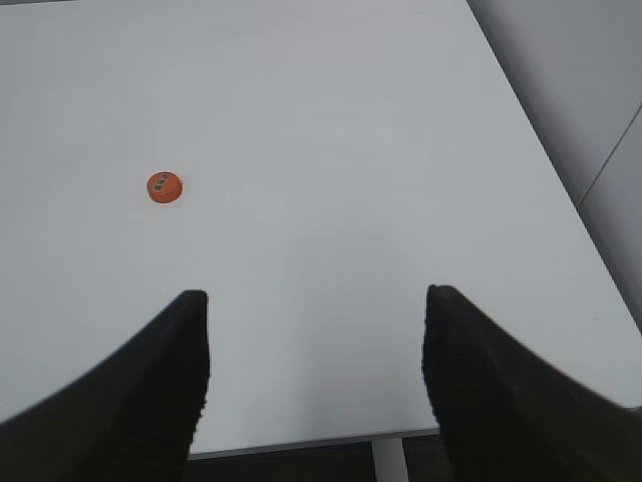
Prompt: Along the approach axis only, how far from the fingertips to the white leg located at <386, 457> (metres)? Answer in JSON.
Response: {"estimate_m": 0.161}

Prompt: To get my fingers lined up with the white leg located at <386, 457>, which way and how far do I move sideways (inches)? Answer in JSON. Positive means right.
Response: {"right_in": 2.1}

